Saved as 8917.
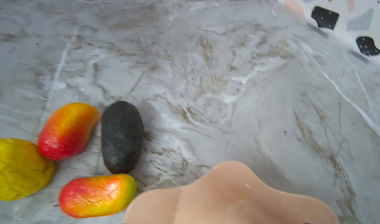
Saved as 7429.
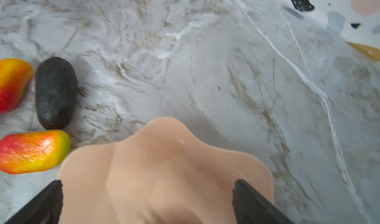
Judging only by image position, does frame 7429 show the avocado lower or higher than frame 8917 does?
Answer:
Higher.
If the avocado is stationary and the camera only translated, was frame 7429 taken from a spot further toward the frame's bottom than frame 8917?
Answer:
Yes.
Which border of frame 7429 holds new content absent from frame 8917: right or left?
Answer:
Right.
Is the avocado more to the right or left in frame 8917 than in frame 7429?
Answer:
Right.
